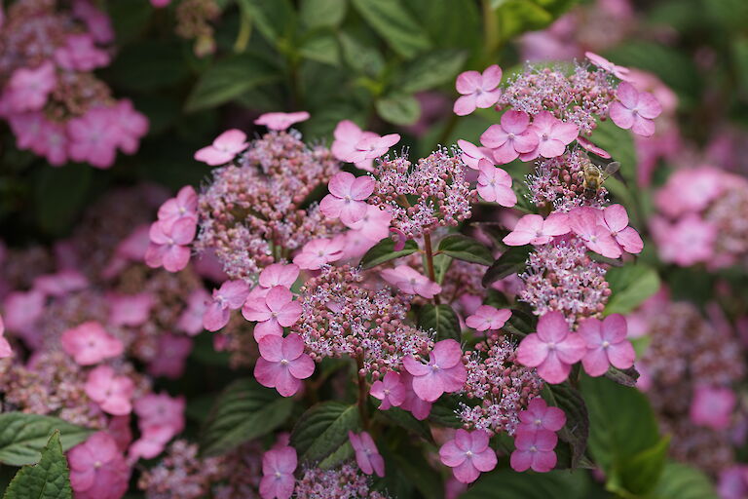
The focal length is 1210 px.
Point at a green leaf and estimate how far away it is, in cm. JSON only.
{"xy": [229, 81], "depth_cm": 61.5}
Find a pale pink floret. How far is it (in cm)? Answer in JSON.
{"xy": [551, 348], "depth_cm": 42.8}
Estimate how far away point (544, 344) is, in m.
0.429
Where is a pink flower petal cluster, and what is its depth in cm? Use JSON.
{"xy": [468, 455], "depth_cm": 44.8}
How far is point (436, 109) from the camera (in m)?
0.798
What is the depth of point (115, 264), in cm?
65.5
